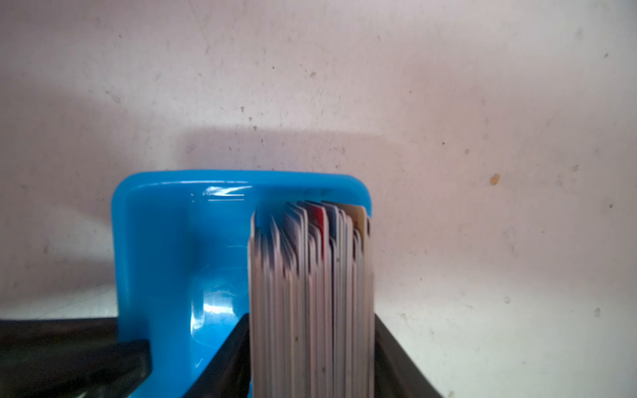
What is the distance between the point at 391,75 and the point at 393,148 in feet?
0.13

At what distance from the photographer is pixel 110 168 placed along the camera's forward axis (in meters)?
0.11

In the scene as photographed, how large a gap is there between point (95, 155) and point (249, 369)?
0.393 ft

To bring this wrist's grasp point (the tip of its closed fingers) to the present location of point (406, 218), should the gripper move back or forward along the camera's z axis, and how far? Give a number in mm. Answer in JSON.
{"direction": "forward", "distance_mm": 43}

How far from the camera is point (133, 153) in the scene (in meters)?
0.11

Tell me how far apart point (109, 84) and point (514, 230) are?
252mm

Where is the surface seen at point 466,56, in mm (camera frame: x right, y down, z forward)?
(100, -83, 138)

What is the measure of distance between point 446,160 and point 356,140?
2.36 inches

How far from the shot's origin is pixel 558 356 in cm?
15.8

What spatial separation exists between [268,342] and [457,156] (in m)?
0.15

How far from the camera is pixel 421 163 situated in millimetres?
137

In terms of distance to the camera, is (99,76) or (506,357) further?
(506,357)

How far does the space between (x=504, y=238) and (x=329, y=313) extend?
15.0 centimetres

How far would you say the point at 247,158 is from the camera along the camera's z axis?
12.2cm

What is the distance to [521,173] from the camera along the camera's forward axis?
147 millimetres

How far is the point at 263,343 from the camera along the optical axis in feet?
0.21

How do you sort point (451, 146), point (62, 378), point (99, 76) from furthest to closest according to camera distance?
point (451, 146)
point (99, 76)
point (62, 378)

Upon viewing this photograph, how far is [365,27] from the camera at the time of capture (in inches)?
5.06

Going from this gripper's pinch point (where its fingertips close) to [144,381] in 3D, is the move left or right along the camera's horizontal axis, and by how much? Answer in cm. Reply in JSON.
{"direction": "left", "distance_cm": 6.0}

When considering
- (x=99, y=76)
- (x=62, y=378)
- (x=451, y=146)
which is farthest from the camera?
(x=451, y=146)

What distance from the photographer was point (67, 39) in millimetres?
108

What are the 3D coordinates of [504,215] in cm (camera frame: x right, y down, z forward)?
(13.2, 1.0, 14.7)

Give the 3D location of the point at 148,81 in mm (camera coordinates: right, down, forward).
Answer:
(-80, -56, 114)

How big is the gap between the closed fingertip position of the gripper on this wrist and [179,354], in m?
0.06

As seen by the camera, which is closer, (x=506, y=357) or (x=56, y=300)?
(x=56, y=300)

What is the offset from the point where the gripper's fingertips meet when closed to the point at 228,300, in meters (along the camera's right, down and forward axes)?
(-0.040, 0.000, 0.025)
